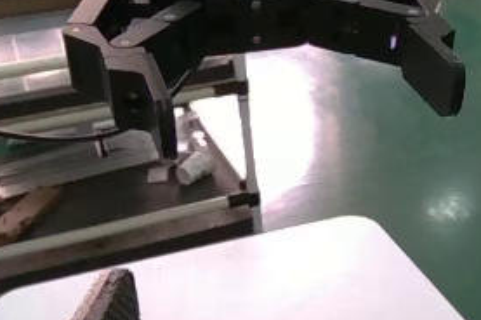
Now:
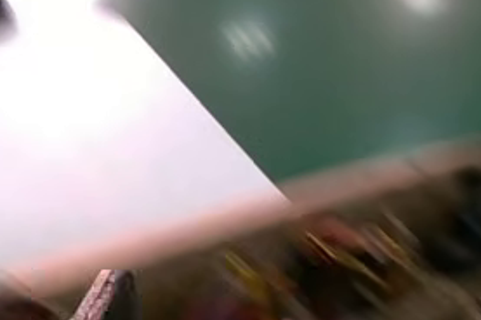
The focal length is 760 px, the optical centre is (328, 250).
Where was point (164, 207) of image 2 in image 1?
out of view
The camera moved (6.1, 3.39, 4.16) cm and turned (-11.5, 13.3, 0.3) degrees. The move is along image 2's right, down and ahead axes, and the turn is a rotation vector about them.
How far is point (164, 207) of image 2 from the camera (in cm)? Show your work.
Same point in image 1: out of view, so can't triangulate
Depth by eye ≈ 83.1 cm
